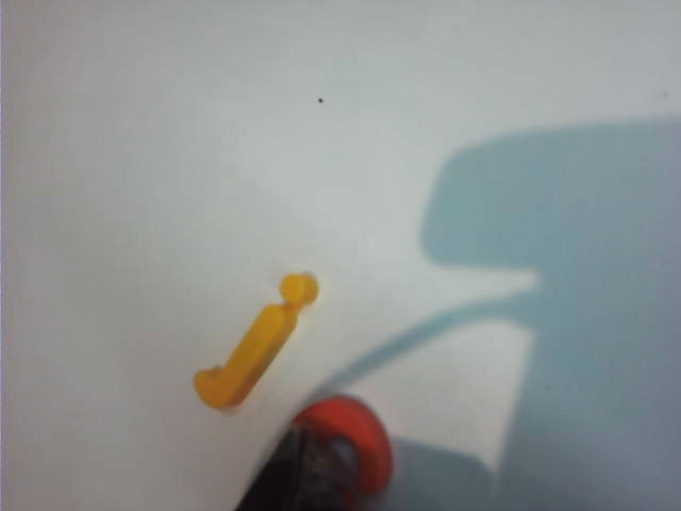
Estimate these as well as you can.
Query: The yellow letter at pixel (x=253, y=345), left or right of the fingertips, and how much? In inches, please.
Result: left 0.5
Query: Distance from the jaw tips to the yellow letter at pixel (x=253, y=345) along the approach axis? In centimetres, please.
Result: 2.2
